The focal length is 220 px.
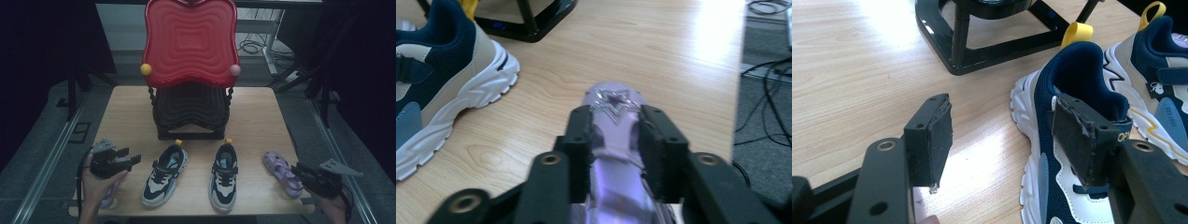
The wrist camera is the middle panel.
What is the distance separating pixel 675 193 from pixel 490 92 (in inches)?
9.33

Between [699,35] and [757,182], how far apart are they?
727 mm

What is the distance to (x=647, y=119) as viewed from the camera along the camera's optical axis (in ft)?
0.31

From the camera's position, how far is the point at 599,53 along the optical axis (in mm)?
311

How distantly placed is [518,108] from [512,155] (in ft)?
0.20

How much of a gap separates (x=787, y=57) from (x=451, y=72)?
4.928ft

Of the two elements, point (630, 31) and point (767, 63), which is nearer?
point (630, 31)

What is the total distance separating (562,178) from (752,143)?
3.407 feet

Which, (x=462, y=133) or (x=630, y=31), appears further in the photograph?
(x=630, y=31)

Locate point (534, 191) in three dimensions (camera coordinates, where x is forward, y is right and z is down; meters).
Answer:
(0.056, -0.015, 0.020)

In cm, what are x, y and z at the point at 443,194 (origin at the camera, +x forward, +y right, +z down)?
(19.7, -13.2, 7.3)

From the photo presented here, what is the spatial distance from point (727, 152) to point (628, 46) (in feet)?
0.62

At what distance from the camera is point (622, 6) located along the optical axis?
1.306 ft

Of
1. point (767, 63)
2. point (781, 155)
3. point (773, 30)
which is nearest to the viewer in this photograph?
point (781, 155)

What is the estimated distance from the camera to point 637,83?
0.27m

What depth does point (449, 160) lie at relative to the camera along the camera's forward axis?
0.22m

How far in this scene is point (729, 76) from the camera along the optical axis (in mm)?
258

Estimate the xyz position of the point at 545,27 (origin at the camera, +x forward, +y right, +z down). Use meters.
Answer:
(0.352, -0.077, -0.134)

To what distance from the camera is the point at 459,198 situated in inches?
2.23

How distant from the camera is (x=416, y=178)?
210 mm

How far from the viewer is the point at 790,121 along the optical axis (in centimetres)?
91.4

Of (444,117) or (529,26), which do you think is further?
(529,26)

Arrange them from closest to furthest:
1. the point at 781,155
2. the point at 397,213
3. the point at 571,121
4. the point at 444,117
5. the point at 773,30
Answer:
1. the point at 571,121
2. the point at 397,213
3. the point at 444,117
4. the point at 781,155
5. the point at 773,30
